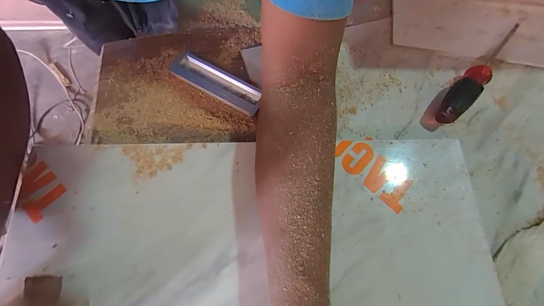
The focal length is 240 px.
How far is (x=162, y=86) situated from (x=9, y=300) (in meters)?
0.266

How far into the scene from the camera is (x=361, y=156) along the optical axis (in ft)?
0.934

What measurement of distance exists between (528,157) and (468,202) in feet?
0.554

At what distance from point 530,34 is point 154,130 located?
2.007 feet

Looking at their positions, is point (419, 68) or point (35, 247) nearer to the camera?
point (35, 247)

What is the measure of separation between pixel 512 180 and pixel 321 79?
31.1 centimetres

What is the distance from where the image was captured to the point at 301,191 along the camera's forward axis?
20.6cm

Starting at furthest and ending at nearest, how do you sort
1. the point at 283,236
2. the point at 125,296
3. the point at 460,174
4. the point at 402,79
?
the point at 402,79
the point at 460,174
the point at 125,296
the point at 283,236

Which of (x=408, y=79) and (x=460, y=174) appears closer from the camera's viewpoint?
(x=460, y=174)

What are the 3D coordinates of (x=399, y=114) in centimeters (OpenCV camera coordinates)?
(17.9, -5.5, 33.7)

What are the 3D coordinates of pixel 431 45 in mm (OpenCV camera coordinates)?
(254, -171, 383)

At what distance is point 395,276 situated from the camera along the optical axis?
9.63 inches

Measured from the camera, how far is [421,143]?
29.3 centimetres

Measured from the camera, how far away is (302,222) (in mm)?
201

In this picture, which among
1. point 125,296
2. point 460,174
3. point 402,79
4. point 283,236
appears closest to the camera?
point 283,236

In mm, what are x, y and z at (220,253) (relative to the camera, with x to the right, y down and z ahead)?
(-53, 103, 247)

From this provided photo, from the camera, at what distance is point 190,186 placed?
0.268 metres

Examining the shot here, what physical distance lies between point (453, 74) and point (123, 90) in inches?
18.71

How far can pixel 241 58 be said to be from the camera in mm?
343

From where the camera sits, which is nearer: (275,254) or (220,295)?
(275,254)

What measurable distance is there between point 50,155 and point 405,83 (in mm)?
460

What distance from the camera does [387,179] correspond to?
27.7 cm

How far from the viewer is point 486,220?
27.7 cm
